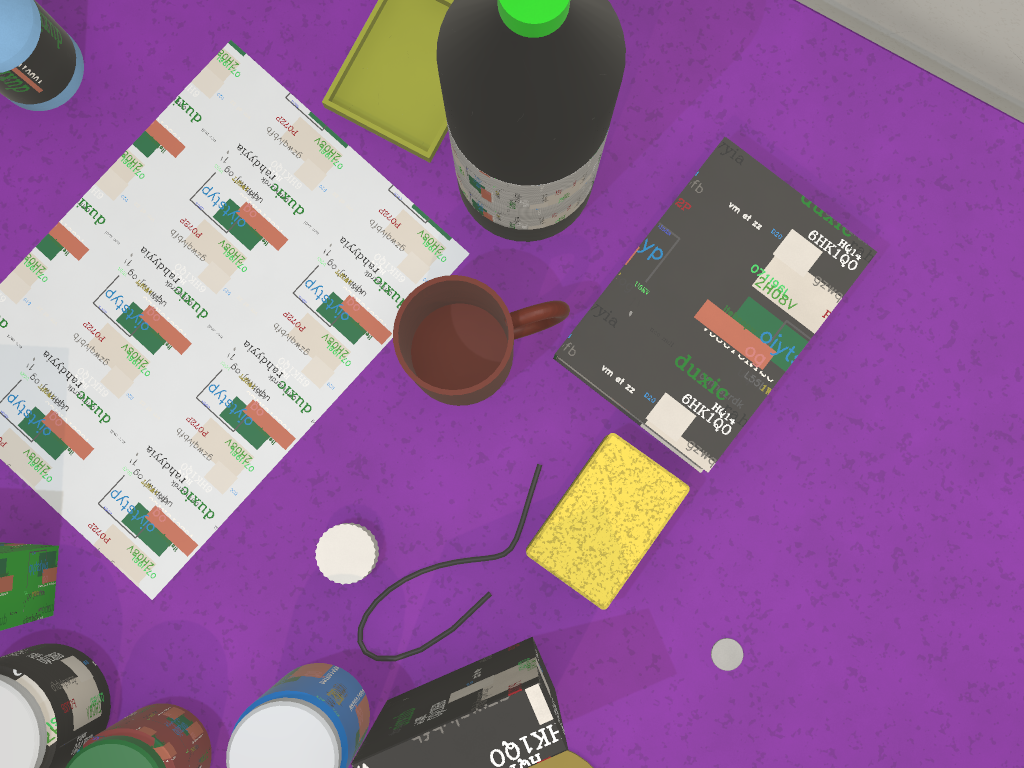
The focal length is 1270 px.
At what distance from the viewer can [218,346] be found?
0.813 m

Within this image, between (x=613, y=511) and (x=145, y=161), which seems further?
(x=145, y=161)

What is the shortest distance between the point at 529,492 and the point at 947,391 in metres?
0.274

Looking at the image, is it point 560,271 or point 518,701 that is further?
point 560,271

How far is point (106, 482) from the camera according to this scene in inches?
31.72

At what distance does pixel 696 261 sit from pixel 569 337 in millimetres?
92

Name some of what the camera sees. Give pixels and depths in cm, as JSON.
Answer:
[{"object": "cap", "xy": [347, 553], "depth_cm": 78.2}]

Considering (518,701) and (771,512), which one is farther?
(771,512)

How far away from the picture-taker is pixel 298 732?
0.665 meters

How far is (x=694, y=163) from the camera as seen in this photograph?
32.38 inches

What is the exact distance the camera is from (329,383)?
2.660 ft

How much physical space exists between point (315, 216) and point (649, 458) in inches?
10.40

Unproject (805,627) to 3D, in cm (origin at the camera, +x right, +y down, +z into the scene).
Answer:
(18.4, 15.3, 79.9)

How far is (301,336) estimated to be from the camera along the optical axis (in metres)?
0.813

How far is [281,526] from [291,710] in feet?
0.536

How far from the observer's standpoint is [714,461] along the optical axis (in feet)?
2.547

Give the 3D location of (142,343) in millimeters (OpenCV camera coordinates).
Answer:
(-236, -26, 813)

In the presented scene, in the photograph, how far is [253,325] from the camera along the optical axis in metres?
0.814
